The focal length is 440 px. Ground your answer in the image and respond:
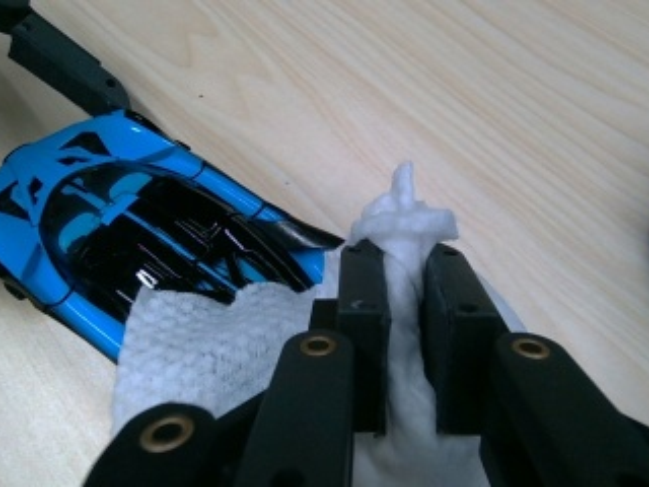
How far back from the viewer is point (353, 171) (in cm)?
17.4

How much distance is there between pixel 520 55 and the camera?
0.675ft

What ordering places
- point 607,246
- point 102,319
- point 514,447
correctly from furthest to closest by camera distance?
point 607,246
point 102,319
point 514,447

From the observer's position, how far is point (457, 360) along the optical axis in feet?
0.233

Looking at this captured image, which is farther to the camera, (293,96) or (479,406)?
(293,96)

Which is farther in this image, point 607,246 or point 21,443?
point 607,246

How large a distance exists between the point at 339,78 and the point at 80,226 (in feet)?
0.400

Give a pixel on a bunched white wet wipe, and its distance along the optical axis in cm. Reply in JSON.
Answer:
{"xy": [232, 356], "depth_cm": 9.0}

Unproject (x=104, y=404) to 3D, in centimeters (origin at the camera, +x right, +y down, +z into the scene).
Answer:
(-6.5, 4.8, 13.5)

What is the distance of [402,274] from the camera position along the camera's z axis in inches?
3.66

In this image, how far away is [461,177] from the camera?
0.172 m

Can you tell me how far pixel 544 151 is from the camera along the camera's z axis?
17.8 centimetres

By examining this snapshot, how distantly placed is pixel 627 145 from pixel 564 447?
7.15 inches

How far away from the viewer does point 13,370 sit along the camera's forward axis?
0.459ft

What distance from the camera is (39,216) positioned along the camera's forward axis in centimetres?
13.9

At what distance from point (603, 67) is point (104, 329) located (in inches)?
9.23

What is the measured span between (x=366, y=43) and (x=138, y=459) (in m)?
0.202

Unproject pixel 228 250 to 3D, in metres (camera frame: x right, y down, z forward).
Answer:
(-0.030, 0.002, 0.141)
